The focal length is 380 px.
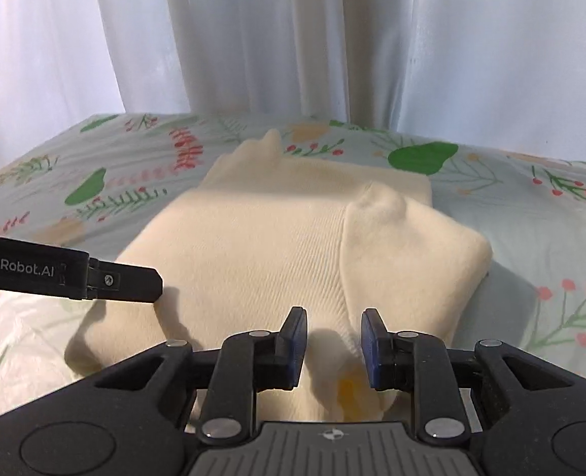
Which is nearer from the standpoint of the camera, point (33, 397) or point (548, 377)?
point (548, 377)

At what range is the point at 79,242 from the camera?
38.1 centimetres

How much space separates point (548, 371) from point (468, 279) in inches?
6.89

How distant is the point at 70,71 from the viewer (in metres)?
0.689

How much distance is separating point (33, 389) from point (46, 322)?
0.242 feet

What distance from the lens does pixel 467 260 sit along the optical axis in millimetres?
240

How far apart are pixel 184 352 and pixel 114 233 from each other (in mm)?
344

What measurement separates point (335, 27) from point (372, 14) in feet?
0.188

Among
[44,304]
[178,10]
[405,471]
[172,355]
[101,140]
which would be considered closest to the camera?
[405,471]

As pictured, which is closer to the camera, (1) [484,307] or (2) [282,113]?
(1) [484,307]

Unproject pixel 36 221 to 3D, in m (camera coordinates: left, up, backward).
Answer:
(0.355, 0.021, -0.437)

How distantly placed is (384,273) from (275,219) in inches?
3.72

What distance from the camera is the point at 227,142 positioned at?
0.519 m

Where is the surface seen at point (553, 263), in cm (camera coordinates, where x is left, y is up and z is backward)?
(-22.7, -2.4, -27.6)

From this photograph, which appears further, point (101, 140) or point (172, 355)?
point (101, 140)

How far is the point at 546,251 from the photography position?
11.32 inches

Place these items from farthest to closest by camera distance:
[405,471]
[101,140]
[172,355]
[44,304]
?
[101,140], [44,304], [172,355], [405,471]

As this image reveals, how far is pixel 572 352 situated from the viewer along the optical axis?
0.685 feet

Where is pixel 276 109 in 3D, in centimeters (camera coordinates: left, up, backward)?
(3.0, 20.6, -59.1)

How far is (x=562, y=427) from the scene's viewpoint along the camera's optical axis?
47mm

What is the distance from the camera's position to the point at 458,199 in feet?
1.184

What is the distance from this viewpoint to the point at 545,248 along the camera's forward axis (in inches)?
11.49

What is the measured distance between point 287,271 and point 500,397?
0.188 meters
